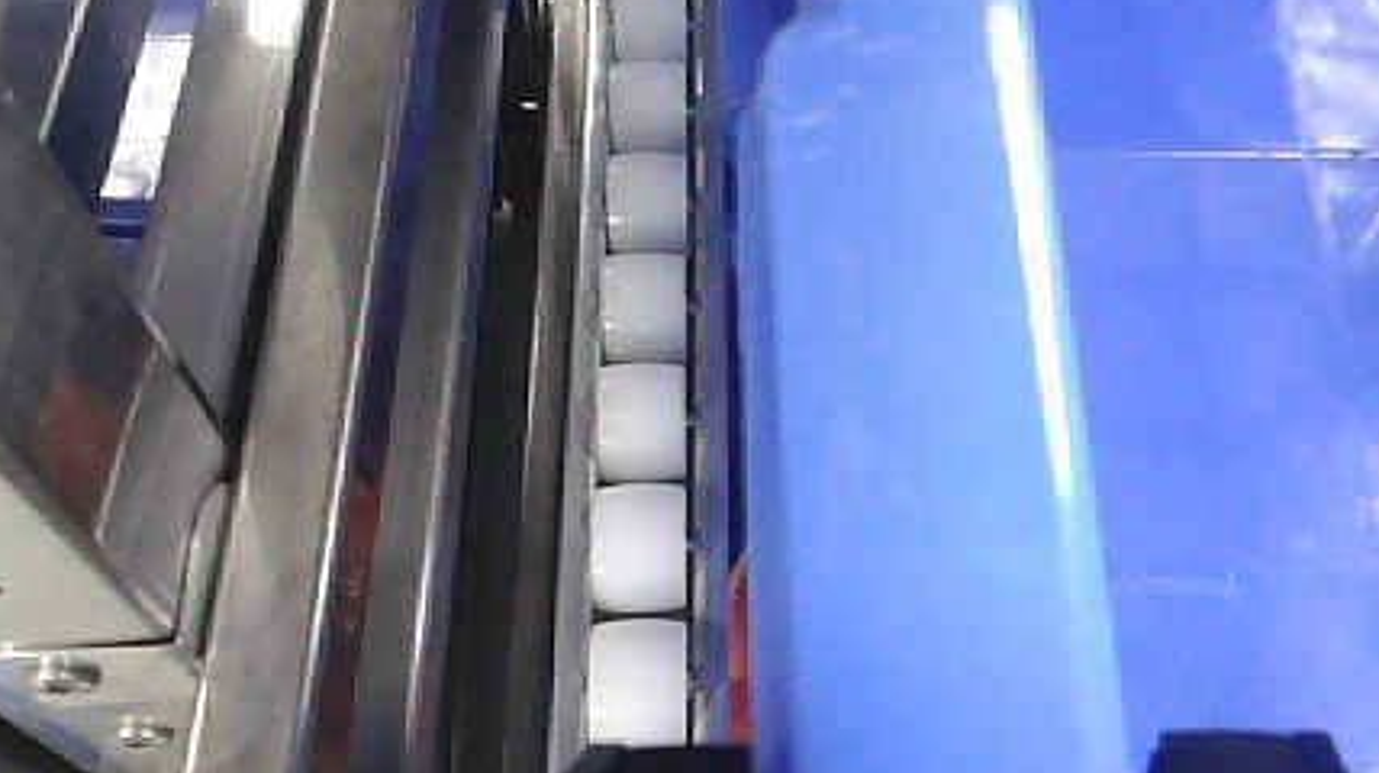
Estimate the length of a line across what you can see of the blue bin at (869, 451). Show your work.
Physical span: about 2.1 cm
Edges: (749, 466), (1081, 426)
Span in pixels = sqrt((1081 - 749)^2 + (466 - 426)^2) = 334 px
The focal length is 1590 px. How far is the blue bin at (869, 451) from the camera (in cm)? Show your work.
Depth = focal length * physical span / span in pixels = 1590 * 2.1 / 334 = 10.0 cm
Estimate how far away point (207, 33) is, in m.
0.43
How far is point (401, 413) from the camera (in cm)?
39.9
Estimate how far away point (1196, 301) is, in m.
0.32
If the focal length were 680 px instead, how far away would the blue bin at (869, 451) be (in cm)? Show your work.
Depth = focal length * physical span / span in pixels = 680 * 2.1 / 334 = 4.3 cm
